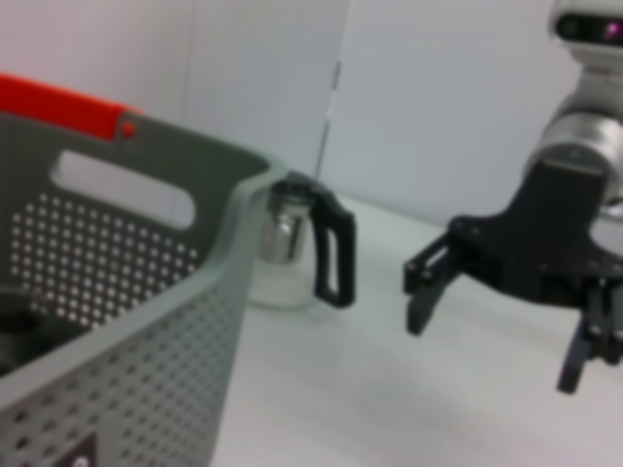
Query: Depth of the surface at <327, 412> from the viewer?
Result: roughly 0.44 meters
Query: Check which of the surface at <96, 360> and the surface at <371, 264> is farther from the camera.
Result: the surface at <371, 264>
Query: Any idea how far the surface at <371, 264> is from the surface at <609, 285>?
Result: roughly 0.40 meters
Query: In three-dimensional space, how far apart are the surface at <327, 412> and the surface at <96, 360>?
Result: roughly 0.26 meters
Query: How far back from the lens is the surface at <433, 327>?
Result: roughly 0.60 meters
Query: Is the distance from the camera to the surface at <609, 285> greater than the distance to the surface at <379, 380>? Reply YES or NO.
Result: NO
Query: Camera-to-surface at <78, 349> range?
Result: roughly 0.19 meters
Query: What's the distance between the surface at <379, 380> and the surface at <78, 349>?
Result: roughly 0.34 meters
